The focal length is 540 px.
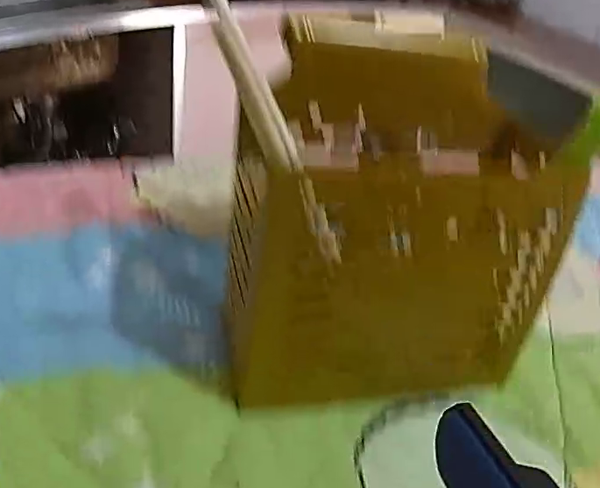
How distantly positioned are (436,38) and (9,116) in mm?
1335

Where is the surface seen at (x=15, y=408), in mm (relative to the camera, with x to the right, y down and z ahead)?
(-131, 77, 219)

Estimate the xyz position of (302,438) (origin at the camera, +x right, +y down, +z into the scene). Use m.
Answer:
(0.003, 0.089, 0.238)

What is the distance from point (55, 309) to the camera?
27.4cm

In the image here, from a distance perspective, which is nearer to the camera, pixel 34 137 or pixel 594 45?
pixel 34 137

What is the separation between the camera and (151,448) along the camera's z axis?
22.0cm

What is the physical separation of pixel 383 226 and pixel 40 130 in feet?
4.193

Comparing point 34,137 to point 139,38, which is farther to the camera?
point 34,137

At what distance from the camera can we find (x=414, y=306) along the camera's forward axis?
233 millimetres

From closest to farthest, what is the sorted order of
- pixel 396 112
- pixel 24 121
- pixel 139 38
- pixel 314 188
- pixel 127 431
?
pixel 314 188, pixel 127 431, pixel 396 112, pixel 139 38, pixel 24 121

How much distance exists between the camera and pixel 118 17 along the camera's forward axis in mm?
913

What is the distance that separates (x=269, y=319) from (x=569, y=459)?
180mm

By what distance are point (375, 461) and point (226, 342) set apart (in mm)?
101

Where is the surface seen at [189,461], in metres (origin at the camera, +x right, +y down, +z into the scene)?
(-0.046, 0.094, 0.218)

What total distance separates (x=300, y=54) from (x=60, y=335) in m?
0.184

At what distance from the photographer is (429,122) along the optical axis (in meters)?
0.271

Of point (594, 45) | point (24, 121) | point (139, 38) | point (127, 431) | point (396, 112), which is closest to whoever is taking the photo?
point (127, 431)

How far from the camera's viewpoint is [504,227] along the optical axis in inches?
8.66

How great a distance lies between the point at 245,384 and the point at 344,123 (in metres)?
0.132

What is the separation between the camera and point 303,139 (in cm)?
25.9

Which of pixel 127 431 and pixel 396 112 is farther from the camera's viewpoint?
pixel 396 112

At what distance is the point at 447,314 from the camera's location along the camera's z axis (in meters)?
0.241

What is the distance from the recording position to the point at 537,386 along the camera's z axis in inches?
11.22
